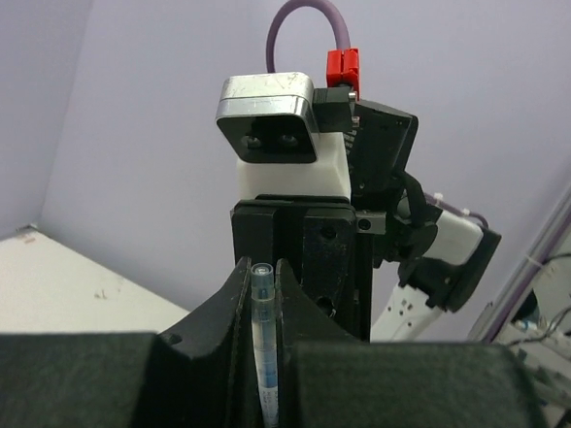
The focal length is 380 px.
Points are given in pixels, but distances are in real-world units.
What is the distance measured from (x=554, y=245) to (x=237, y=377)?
2.528 feet

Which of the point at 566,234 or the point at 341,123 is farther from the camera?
the point at 566,234

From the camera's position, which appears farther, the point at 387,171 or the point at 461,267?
the point at 461,267

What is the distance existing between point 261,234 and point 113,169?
0.814m

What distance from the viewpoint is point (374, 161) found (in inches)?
9.31

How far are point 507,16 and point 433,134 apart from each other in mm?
225

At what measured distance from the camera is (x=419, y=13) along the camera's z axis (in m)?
0.682

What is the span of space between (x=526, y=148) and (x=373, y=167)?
0.593m

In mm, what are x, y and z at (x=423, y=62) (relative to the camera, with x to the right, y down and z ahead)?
(253, -277, 696)

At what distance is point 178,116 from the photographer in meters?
0.825

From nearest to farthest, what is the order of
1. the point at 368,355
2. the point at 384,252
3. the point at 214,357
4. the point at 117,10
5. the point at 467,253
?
1. the point at 368,355
2. the point at 214,357
3. the point at 384,252
4. the point at 467,253
5. the point at 117,10

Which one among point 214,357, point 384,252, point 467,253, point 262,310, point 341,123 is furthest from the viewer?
point 467,253

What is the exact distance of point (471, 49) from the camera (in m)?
0.675

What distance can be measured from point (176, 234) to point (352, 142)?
2.340 ft

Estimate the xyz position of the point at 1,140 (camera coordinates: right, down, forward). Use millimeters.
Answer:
(-564, -146, 744)

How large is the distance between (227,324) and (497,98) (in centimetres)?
74.9

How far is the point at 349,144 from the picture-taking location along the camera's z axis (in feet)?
0.755

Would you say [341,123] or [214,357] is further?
[341,123]

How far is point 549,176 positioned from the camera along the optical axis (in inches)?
26.88

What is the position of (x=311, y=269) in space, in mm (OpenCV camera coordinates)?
(12, 25, 171)

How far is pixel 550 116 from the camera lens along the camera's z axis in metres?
0.667

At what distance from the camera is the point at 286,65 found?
0.752 metres

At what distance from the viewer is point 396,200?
28.2cm
